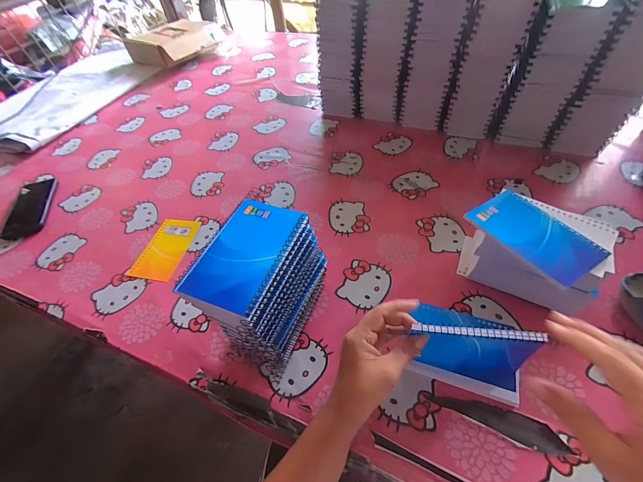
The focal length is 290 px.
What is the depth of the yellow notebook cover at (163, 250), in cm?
52.4
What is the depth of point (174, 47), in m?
1.04
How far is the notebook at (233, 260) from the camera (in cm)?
30.4
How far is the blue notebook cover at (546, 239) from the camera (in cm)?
34.8
